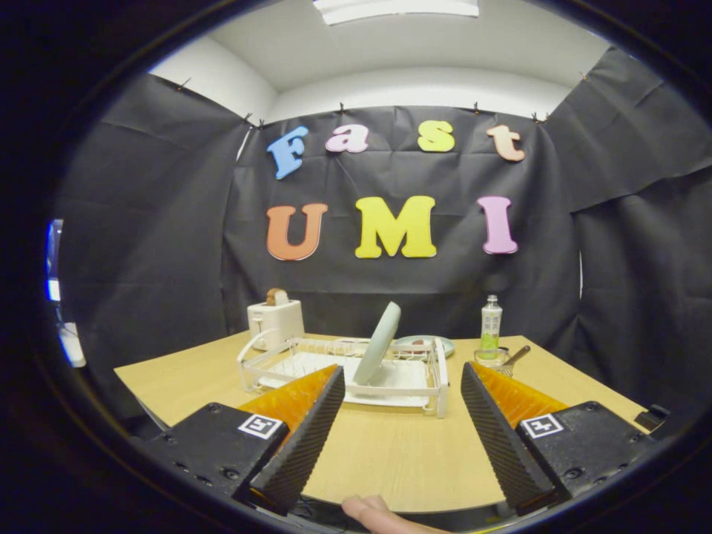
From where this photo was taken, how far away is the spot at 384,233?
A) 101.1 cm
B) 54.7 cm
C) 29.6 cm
A)

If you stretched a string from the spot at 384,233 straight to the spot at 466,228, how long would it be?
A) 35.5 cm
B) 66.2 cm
A)

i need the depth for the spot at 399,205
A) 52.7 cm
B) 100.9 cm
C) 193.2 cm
B)

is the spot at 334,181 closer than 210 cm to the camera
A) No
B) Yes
B)

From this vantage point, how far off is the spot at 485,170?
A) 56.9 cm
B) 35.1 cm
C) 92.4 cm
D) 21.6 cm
C)

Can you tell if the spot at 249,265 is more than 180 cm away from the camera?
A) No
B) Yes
A)

